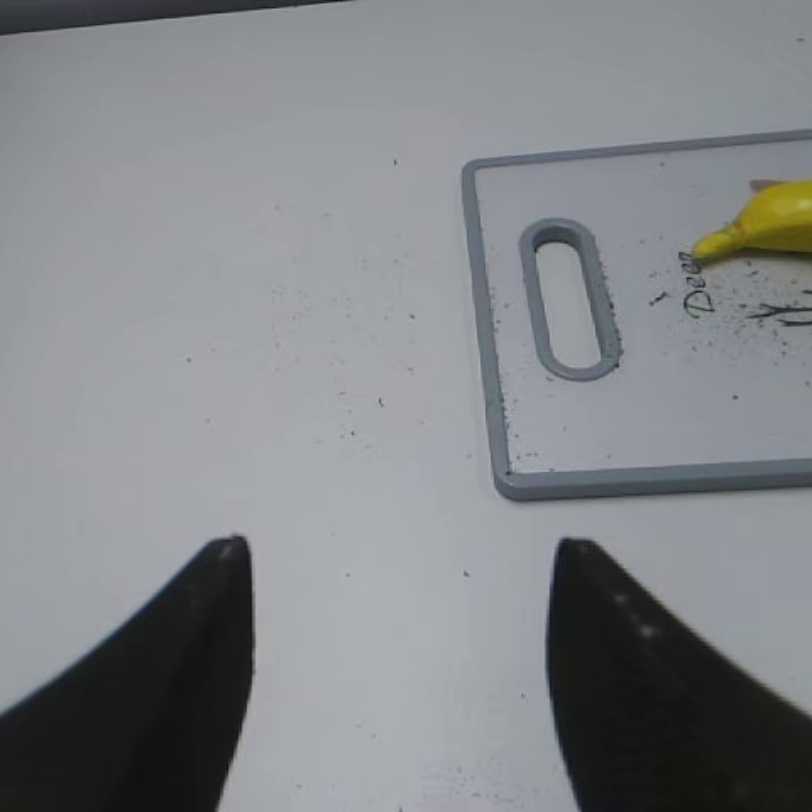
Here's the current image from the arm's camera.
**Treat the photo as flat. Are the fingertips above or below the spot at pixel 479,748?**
above

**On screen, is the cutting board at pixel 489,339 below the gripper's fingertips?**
no

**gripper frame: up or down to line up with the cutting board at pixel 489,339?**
down

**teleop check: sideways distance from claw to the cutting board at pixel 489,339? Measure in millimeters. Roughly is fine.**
49 right

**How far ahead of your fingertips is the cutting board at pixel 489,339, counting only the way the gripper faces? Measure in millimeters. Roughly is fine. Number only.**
298

